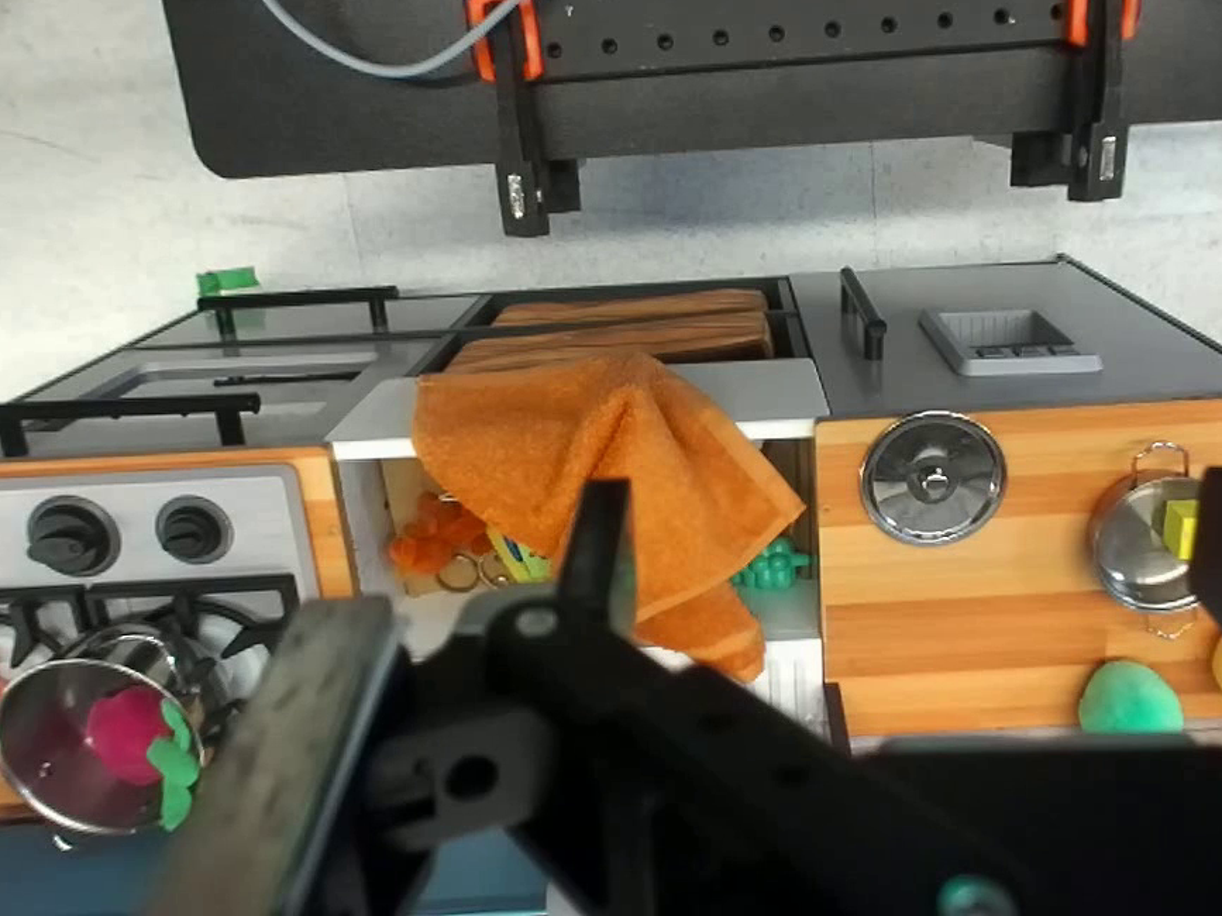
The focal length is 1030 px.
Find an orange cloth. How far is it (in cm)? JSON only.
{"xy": [526, 431], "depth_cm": 70.4}
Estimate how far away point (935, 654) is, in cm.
78.6
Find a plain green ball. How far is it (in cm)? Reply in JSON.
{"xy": [1128, 699], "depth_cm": 77.7}
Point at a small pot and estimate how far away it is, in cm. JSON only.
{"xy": [1140, 572], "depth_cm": 75.3}
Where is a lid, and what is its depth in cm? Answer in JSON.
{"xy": [933, 467], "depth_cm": 72.6}
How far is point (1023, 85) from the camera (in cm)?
61.2
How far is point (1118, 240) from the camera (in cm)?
136.3
